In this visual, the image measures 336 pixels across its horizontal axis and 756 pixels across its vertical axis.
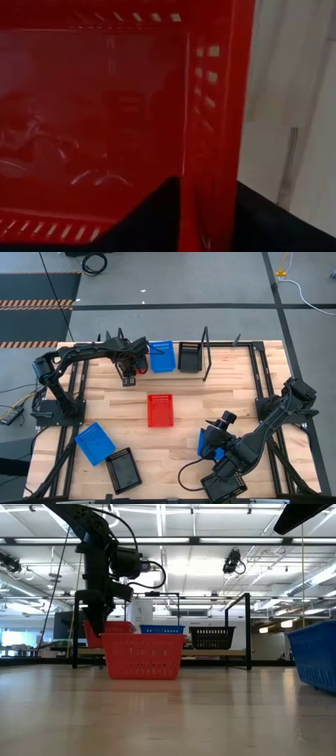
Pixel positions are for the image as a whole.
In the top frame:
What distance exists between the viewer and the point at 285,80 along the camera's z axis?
16.8cm

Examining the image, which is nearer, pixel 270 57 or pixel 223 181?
pixel 223 181

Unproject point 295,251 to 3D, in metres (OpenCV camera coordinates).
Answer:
(0.025, 0.025, 0.053)

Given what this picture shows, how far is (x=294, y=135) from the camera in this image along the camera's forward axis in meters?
0.175

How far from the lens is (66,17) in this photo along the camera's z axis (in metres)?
0.152

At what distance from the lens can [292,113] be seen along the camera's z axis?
17.2 centimetres

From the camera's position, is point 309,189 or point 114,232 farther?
point 309,189

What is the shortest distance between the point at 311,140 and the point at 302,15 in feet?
0.242

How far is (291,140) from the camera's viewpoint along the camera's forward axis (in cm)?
17.6

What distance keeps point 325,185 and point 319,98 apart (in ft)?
0.188

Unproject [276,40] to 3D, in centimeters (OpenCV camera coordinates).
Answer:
(6.3, -5.0, 16.4)

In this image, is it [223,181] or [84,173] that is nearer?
[223,181]

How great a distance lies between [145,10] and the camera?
0.142 metres

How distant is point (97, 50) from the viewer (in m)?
0.160

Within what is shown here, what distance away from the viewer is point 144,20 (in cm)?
15.0

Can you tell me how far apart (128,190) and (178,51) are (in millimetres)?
87

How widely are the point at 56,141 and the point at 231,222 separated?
130 millimetres
